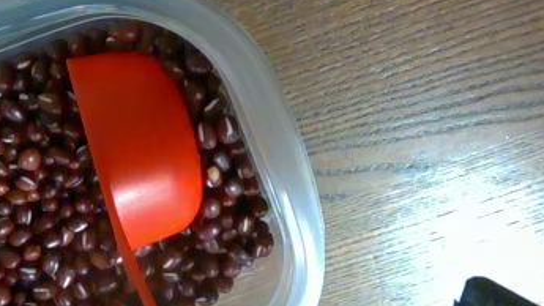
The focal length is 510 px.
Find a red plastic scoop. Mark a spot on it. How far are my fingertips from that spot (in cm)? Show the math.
Where the fingertips would meet: pixel (213, 298), depth ≈ 9.5 cm
Red plastic scoop: pixel (144, 150), depth ≈ 14.0 cm
Forward = object depth - fingertip depth = 14.0 - 9.5 = 4.5 cm
Right of the fingertips ≈ -1.9 cm
Down from the fingertips ≈ -2.4 cm
Straight-line distance = √(forward² + right² + down²) = √(4.5² + (-1.9)² + (-2.4)²) = 5.4 cm
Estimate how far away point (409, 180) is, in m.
0.20
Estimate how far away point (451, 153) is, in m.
0.20
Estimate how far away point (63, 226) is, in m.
0.16
